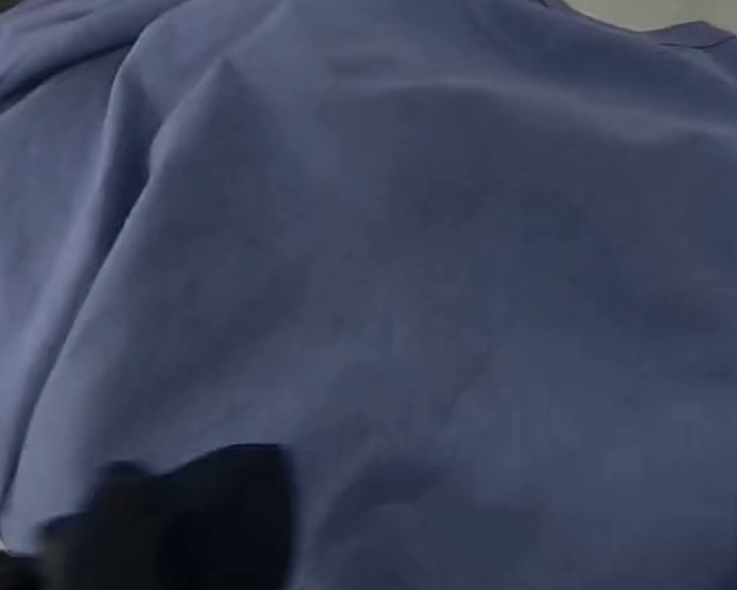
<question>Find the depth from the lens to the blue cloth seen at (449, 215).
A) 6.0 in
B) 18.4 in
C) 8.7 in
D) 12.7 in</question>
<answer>A)</answer>
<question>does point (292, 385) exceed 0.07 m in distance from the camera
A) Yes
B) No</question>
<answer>A)</answer>
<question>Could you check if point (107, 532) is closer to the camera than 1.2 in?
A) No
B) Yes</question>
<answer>A)</answer>
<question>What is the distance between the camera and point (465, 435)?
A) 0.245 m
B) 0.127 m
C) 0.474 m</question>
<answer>B)</answer>
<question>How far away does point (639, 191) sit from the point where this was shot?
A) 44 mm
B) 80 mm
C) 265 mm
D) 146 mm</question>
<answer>D)</answer>
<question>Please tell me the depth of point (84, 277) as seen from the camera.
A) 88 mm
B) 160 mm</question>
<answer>B)</answer>
